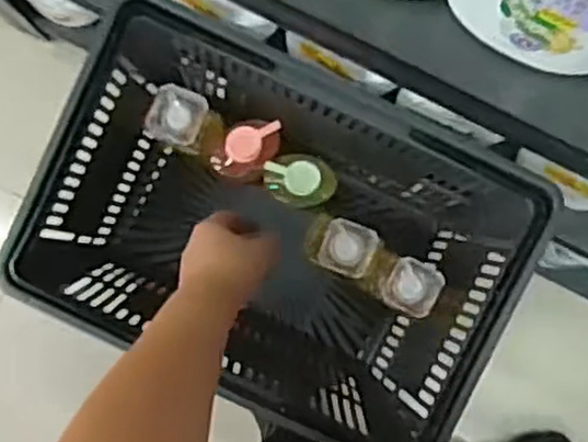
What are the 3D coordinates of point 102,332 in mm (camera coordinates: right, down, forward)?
(-195, 113, 761)

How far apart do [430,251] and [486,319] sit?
0.22 m

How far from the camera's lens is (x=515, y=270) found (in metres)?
0.77

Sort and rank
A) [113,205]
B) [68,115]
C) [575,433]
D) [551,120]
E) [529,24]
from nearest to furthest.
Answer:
[529,24] < [551,120] < [68,115] < [113,205] < [575,433]

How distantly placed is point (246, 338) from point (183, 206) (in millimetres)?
201

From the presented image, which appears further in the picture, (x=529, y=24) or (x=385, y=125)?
(x=385, y=125)

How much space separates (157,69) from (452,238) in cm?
40.0

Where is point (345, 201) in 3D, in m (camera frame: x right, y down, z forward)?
(0.065, -0.024, 1.002)

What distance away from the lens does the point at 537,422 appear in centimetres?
144.4

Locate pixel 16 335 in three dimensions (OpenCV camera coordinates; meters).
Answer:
(-0.566, 0.231, 1.518)

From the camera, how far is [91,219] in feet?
2.86

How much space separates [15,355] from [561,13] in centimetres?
134.1

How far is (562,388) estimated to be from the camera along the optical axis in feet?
4.75

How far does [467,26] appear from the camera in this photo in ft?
1.74

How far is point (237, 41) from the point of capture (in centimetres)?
76.2

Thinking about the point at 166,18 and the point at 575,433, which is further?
the point at 575,433

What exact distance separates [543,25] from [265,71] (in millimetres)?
347

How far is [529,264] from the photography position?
2.522 feet

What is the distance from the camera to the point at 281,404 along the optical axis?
2.512 feet

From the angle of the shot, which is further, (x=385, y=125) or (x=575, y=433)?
(x=575, y=433)

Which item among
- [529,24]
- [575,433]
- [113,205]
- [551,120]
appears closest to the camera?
[529,24]

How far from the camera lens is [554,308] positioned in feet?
4.76

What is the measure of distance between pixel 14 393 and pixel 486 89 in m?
1.27
